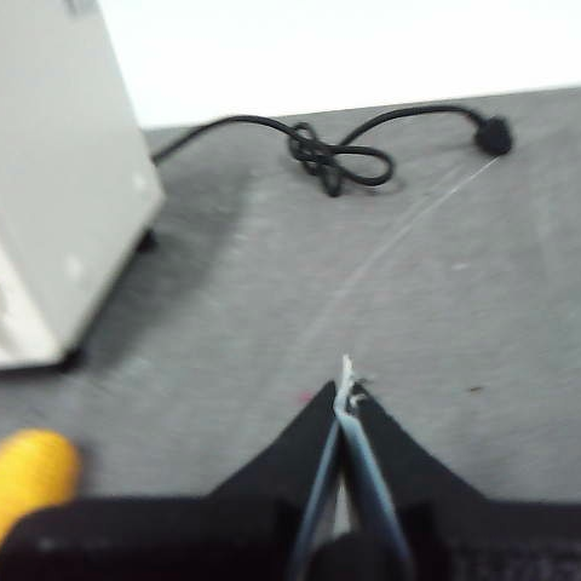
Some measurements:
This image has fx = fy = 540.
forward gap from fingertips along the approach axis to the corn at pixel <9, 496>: 0.07m
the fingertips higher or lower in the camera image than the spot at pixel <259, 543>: Higher
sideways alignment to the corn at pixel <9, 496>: Left by 0.14m
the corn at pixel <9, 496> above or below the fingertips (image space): Below
